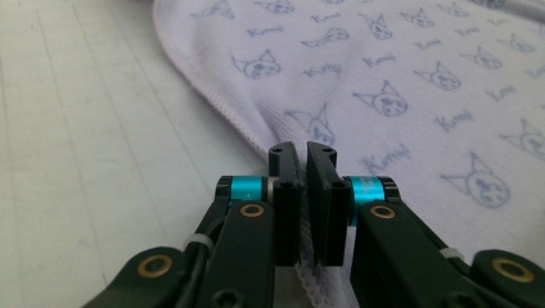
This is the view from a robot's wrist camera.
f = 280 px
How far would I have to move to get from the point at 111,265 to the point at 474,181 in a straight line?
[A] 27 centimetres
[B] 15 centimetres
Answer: B
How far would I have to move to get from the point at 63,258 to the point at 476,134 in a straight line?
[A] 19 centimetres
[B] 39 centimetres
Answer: A
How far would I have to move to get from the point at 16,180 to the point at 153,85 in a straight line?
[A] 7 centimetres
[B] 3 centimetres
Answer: A
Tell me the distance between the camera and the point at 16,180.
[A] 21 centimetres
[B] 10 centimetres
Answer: B
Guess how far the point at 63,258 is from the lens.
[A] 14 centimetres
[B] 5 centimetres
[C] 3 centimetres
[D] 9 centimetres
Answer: D
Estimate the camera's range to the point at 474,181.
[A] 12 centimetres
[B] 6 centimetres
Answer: A
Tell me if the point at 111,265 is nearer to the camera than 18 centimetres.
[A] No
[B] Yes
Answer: B
